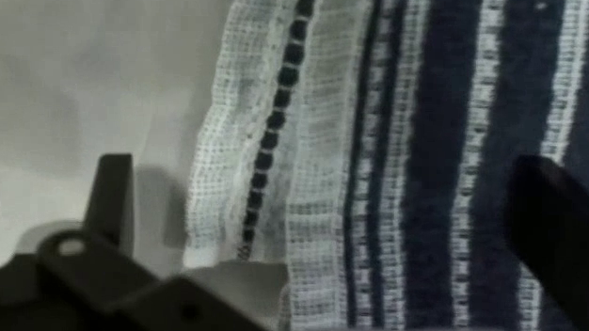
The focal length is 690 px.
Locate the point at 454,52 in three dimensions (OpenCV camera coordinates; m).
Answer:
(0.037, -0.027, 0.168)

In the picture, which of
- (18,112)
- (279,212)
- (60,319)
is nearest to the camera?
(60,319)

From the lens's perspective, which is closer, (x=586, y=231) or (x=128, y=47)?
(x=586, y=231)

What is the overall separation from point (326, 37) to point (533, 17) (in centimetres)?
5.1

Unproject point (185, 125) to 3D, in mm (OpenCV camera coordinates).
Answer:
(-28, -10, 176)

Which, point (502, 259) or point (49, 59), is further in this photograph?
point (502, 259)

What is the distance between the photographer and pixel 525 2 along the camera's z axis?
16.7 centimetres

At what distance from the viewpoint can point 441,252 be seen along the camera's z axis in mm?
187

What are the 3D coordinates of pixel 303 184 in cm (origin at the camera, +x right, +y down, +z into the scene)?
(0.2, 0.5, 17.0)

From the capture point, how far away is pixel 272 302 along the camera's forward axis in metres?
0.21

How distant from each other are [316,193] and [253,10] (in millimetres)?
47

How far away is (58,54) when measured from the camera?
0.16 metres

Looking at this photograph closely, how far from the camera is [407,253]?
18.4cm

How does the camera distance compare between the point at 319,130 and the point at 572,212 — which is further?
the point at 319,130

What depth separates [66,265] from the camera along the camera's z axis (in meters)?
0.11

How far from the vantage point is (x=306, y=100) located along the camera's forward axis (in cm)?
15.9

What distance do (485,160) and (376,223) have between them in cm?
3.1

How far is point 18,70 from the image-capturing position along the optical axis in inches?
6.13

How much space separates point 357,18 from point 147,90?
0.05 meters

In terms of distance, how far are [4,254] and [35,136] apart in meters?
0.03

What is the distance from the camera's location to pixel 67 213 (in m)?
0.18

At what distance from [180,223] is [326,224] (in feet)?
0.14

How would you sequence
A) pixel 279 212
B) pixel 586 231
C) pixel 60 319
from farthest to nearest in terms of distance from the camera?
pixel 279 212, pixel 586 231, pixel 60 319
